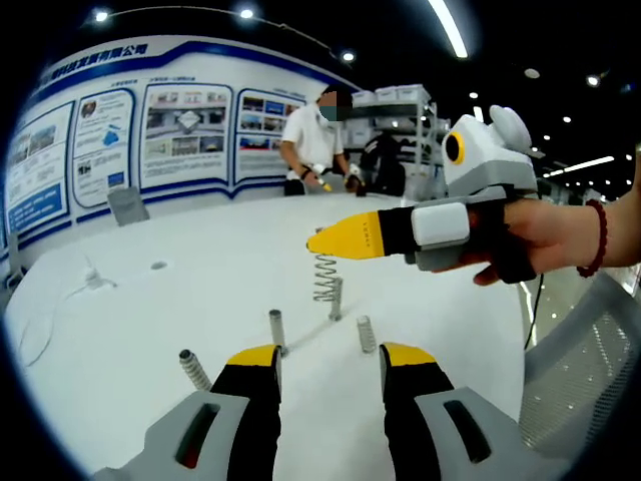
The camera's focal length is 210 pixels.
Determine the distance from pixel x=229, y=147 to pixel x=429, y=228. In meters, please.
2.333 m.
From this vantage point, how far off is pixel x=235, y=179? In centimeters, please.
208.9 cm.
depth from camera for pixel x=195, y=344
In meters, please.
0.194 m.
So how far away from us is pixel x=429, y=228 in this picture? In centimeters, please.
10.3 cm.
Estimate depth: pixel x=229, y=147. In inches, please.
74.9 in.
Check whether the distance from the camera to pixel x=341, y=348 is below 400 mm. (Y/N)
Y.
